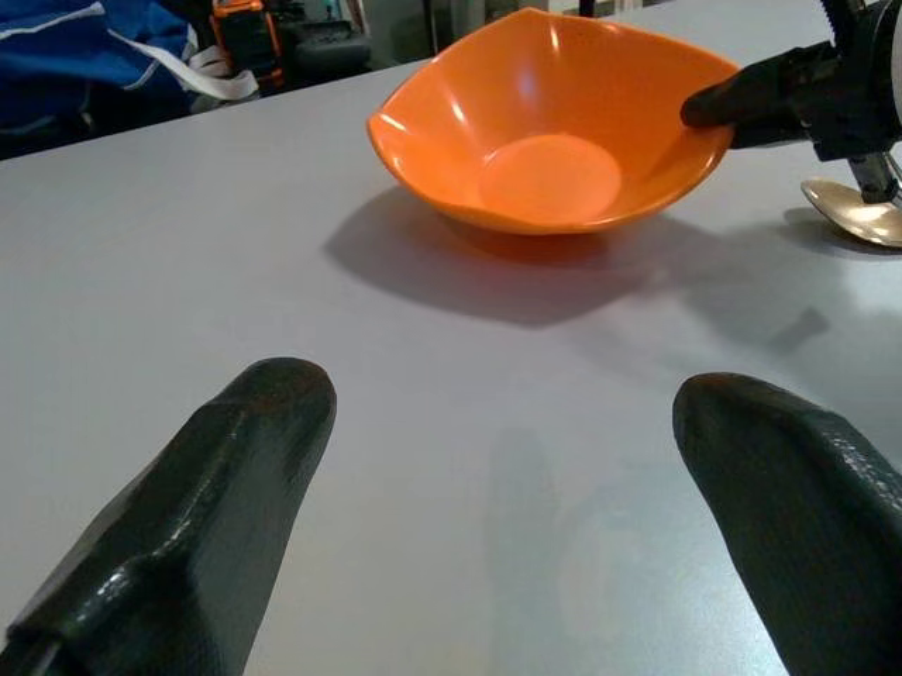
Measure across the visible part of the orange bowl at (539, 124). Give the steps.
Physical size ~ 18.6 cm
Edge pixels: (385, 102), (726, 151)
Size in the image = sqrt((726 - 385)**2 + (151 - 102)**2) = 345 px
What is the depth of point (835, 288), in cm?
26.6
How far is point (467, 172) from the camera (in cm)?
35.7
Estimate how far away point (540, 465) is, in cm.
20.8
